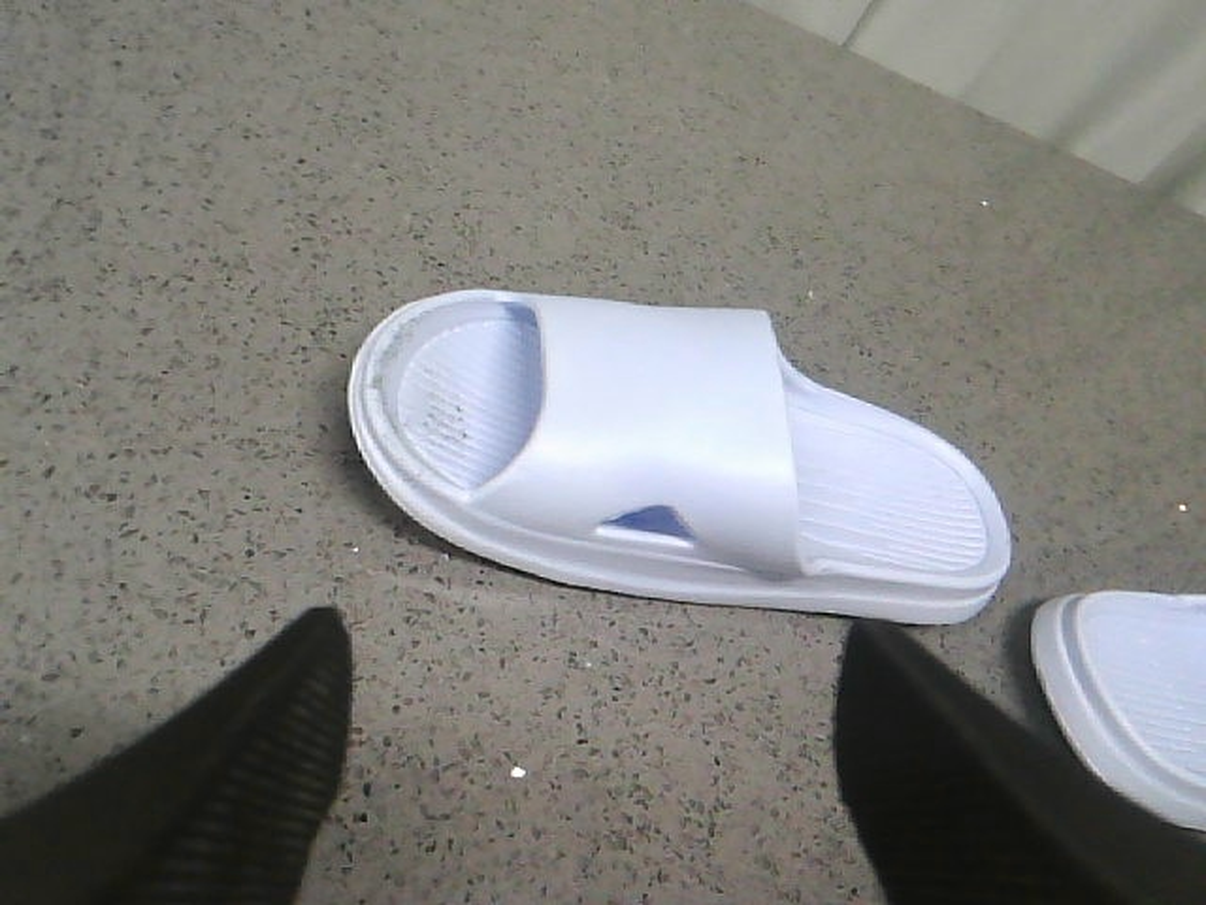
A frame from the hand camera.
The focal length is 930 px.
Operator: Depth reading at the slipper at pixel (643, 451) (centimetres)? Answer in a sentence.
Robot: The range from the camera to the slipper at pixel (643, 451) is 25.9 centimeters.
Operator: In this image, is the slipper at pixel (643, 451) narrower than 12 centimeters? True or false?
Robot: True
